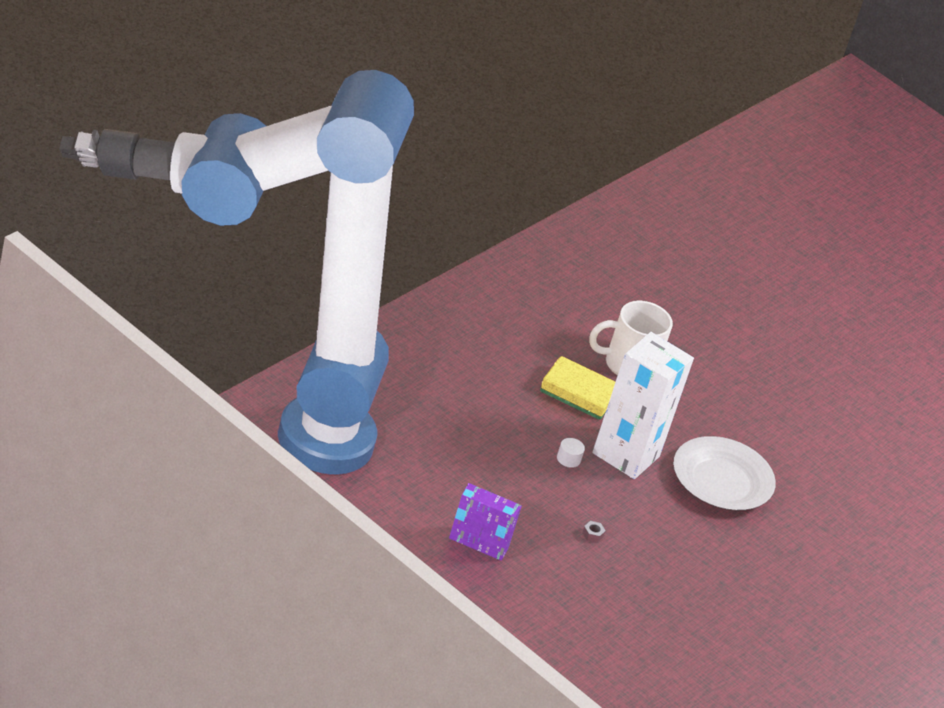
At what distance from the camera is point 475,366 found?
4.881m

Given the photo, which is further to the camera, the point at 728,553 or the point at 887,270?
the point at 887,270

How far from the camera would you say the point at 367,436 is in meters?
4.664

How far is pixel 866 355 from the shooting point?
5097mm

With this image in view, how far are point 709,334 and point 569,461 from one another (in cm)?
41.0

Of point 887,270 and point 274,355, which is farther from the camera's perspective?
point 274,355

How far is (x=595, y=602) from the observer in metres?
4.569

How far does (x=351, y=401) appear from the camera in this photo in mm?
4561

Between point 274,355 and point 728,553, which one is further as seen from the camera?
point 274,355

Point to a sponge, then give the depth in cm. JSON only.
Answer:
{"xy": [578, 387], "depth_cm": 485.5}

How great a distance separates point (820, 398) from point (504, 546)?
662 mm

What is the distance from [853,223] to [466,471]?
3.124ft

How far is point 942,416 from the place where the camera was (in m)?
5.027

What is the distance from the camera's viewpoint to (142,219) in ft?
20.854

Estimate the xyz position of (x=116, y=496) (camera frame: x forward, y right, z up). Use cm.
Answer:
(414.7, -43.4, -17.4)

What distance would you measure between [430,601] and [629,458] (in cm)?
98.7

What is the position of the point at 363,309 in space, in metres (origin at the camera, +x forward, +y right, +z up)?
(4.494, -0.143, 0.059)

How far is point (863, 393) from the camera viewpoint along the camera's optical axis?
5027 millimetres

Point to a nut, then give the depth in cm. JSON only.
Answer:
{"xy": [591, 534], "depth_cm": 464.8}
